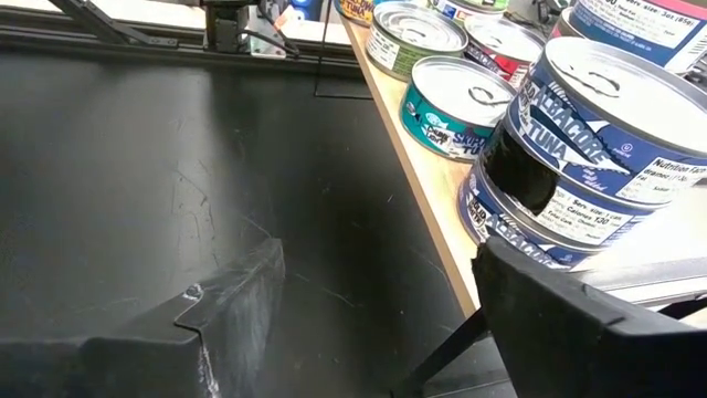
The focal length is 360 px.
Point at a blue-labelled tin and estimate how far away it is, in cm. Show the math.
Pixel: (487, 220)
Opposite edges: (460, 191), (567, 269)
Size in pixels = sqrt((567 - 460)^2 + (269 - 191)^2) = 132 px
True size ≈ 6.8 cm
Depth = focal length * true size / size in pixels = 360 * 6.8 / 132 = 18.5 cm
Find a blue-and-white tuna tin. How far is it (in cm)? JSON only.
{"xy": [608, 115], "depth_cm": 13.1}
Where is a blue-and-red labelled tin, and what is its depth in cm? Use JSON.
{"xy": [654, 28], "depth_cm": 19.4}
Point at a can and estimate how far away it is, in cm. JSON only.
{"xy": [457, 97], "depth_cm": 24.5}
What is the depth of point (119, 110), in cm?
42.0
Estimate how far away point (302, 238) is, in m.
0.356
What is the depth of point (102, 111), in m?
0.412
